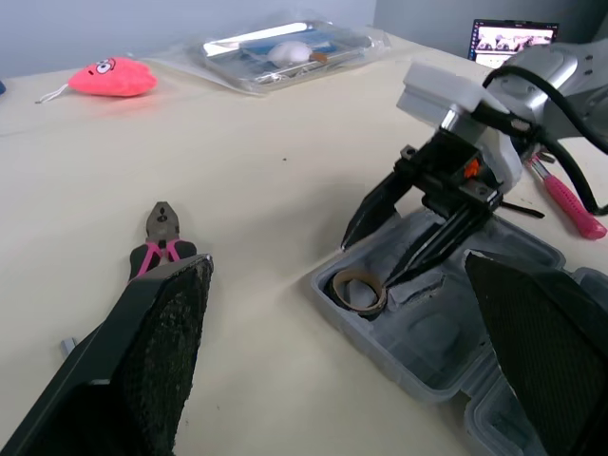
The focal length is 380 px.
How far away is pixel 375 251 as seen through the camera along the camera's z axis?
302 mm

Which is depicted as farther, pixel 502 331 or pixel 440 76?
pixel 440 76

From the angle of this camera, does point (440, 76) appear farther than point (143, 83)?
No

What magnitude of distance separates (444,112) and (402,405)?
16.7 cm

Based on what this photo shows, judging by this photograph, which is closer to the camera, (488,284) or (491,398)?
(488,284)

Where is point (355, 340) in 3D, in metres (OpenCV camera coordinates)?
(0.032, 0.075, 0.247)

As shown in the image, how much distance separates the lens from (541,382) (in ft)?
0.235

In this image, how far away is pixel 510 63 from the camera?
0.869 feet

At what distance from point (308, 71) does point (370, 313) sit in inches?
19.13

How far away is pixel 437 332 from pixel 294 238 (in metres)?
0.136

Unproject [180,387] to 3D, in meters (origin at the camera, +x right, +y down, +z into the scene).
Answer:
(-0.026, 0.033, 0.077)

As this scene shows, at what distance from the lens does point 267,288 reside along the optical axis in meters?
0.278

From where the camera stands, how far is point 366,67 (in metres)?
0.710

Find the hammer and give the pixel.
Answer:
[569, 199]

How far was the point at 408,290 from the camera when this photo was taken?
27.2cm

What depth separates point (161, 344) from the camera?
0.224 feet

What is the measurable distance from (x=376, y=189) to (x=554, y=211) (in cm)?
23.8

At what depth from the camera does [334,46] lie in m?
0.702
